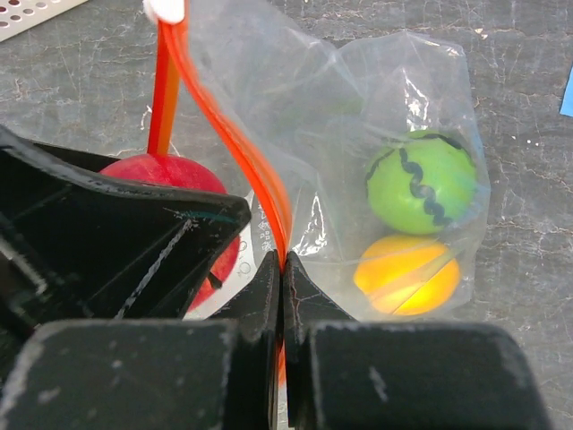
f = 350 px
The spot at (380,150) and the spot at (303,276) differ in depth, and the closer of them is the spot at (303,276).
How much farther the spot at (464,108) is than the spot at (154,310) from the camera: 20 cm.
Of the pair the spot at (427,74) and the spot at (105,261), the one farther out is the spot at (427,74).
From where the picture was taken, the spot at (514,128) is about 31 cm away.
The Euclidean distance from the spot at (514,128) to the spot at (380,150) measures 12 cm.
